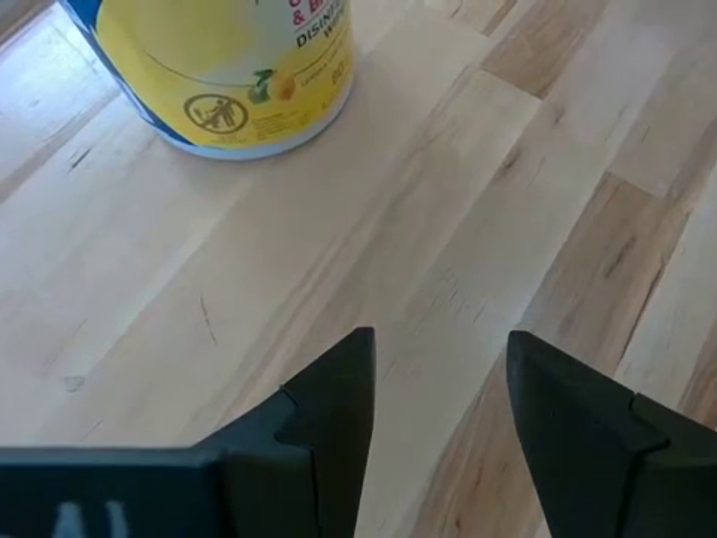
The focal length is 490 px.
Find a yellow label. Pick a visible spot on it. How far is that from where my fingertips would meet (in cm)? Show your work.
Where the fingertips would meet: at (449, 358), depth ~ 11.0 cm
Yellow label: at (224, 75), depth ~ 17.4 cm
Forward = object depth - fingertip depth = 17.4 - 11.0 = 6.4 cm
Right of the fingertips ~ -7.5 cm
Down from the fingertips ~ -9.1 cm
Distance = sqrt(forward**2 + right**2 + down**2) = sqrt(6.4**2 + (-7.5)**2 + (-9.1)**2) = 13.4 cm
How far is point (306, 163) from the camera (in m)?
0.229
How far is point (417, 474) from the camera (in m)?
0.184
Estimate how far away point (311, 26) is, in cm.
17.5
